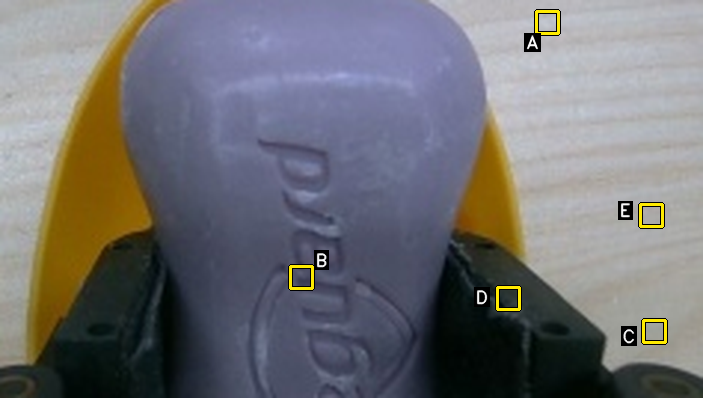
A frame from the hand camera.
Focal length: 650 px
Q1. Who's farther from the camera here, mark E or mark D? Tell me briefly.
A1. Mark E, I'd say.

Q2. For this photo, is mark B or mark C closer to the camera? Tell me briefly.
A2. mark B

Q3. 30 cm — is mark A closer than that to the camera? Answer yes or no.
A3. yes

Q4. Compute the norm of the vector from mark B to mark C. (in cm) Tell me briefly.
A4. Straight line: 13.5 cm.

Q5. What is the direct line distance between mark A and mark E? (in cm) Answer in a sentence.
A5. I get 5.7 cm.

